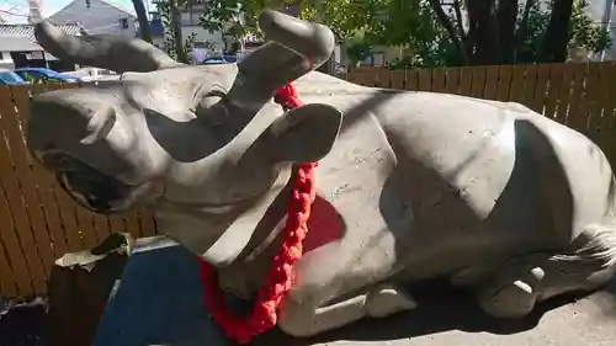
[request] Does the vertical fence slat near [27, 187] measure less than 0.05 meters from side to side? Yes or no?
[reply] No.
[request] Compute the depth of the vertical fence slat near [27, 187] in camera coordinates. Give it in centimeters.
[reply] 413.2
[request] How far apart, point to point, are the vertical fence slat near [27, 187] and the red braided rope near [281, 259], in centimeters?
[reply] 270.1
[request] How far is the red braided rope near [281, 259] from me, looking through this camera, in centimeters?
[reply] 183.1
